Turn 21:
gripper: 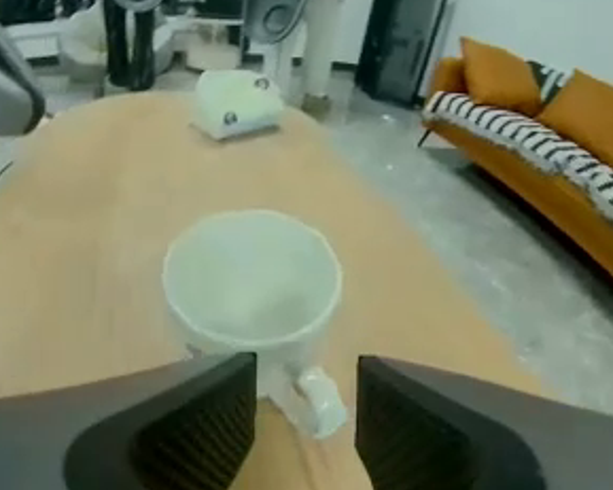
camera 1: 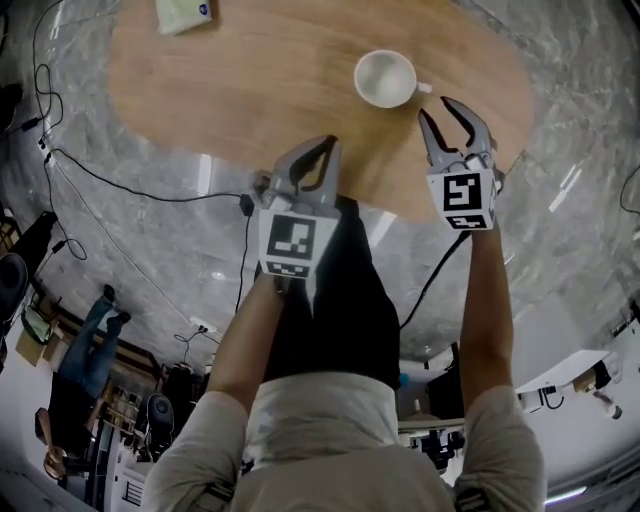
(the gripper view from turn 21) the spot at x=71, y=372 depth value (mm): 196
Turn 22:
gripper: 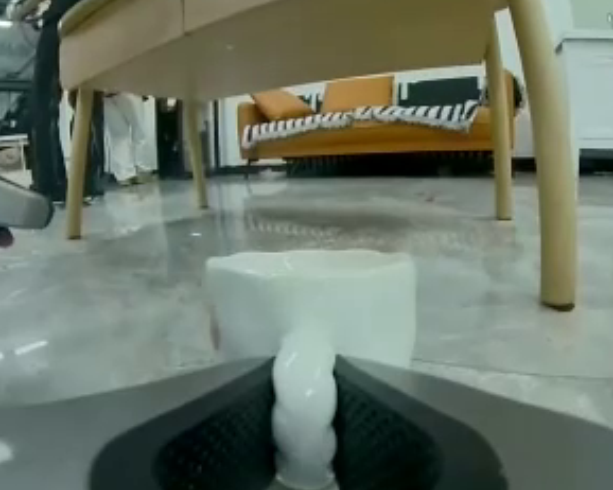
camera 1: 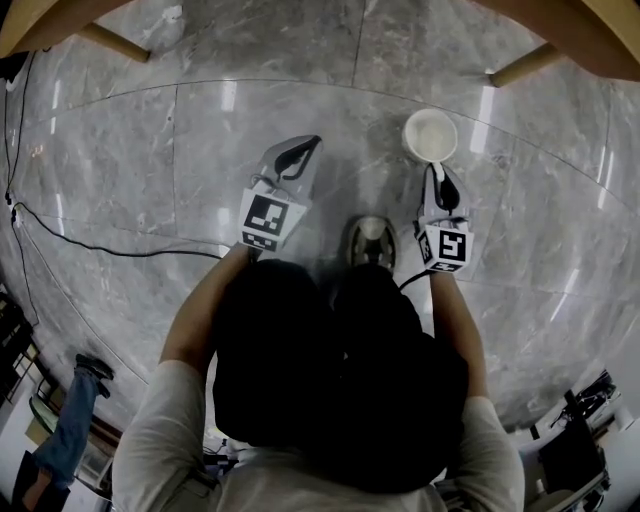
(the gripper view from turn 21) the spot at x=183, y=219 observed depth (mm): 329
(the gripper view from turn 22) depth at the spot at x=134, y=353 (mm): 240
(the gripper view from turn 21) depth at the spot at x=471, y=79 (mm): 1298
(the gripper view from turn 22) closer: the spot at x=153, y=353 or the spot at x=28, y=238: spot at x=153, y=353
